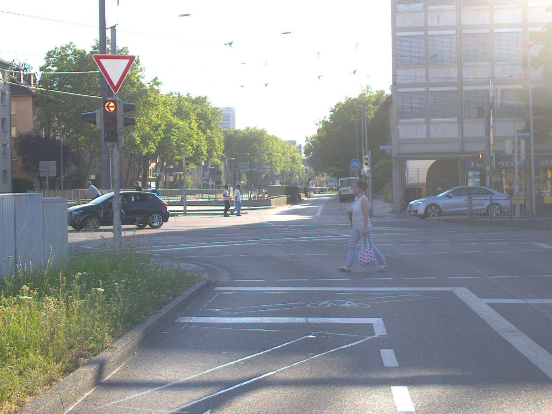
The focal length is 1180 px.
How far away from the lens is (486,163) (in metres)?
63.5

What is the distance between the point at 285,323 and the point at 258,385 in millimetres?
4001

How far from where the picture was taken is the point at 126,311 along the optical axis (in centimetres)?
1114

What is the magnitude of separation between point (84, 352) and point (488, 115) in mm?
57124

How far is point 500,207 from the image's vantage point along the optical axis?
46.3 m

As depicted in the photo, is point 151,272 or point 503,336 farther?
point 151,272

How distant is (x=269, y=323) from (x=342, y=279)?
19.7 ft

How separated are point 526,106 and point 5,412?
196 ft

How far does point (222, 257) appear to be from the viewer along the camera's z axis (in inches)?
985

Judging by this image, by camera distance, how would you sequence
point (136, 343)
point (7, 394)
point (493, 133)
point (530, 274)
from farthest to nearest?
point (493, 133) → point (530, 274) → point (136, 343) → point (7, 394)

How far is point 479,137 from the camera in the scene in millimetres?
65110

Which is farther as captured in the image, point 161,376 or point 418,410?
point 161,376

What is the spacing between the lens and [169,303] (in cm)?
1370

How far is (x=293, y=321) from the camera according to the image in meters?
13.4

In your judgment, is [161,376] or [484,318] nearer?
[161,376]

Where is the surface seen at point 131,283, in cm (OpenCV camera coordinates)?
(-175, 92, 1432)

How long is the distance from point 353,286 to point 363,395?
9292 mm

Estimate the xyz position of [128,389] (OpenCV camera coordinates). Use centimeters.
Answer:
(-112, 137, 896)

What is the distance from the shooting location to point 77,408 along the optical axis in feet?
26.3

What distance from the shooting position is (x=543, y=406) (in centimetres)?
836

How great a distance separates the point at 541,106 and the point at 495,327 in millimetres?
48634

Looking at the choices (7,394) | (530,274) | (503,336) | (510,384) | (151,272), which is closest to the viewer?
(7,394)

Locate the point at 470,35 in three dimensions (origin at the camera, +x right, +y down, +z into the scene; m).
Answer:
(10.72, -9.37, 65.02)
